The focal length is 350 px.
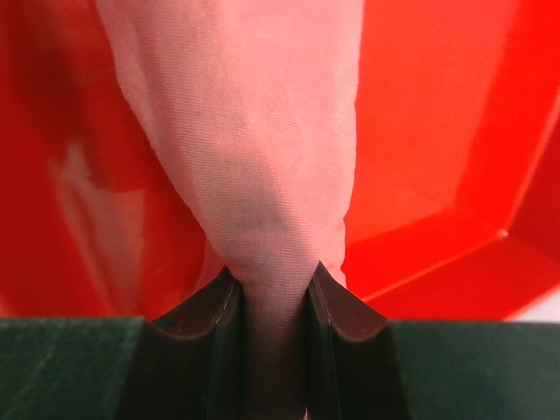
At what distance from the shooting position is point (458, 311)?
11.88 inches

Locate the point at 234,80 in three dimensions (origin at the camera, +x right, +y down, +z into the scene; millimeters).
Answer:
(-13, -39, 100)

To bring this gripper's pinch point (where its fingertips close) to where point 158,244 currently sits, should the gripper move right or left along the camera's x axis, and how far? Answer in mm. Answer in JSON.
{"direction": "left", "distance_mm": 65}

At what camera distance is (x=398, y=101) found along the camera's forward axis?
0.220m

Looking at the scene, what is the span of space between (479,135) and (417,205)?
7.5 cm

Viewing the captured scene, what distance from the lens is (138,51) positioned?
0.316ft

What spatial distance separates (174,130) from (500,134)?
29.2 centimetres

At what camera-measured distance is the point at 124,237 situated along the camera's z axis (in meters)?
0.174

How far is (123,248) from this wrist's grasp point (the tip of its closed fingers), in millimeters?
84

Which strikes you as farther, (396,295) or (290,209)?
(396,295)

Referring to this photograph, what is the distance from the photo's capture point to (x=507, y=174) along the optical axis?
32.6 cm

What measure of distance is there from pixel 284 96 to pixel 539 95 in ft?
0.922

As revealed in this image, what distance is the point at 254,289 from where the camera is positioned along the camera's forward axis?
10.2 cm

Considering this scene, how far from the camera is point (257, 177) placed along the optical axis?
101 mm

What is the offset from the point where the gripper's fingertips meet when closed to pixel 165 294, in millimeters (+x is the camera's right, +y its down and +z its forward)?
(-64, 27, 46)

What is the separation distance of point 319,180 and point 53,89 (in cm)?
11.0

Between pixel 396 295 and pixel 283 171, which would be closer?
pixel 283 171

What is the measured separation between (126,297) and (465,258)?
325 millimetres

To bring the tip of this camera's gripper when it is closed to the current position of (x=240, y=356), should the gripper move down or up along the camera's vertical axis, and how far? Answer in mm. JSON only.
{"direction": "down", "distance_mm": 23}

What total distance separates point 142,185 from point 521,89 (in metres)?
0.293

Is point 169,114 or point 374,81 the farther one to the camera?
point 374,81

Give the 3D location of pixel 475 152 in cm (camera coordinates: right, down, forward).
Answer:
(16.3, -5.1, 28.4)

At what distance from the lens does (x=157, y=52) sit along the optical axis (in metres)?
0.095

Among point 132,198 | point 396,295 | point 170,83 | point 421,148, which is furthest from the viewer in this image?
point 396,295

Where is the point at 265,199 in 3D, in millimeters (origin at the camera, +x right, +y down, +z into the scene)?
(-4, -4, 102)

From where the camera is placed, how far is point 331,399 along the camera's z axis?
6.6 centimetres

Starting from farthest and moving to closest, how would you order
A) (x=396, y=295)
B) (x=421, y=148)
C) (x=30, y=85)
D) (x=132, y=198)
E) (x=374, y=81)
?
(x=396, y=295) → (x=421, y=148) → (x=374, y=81) → (x=132, y=198) → (x=30, y=85)
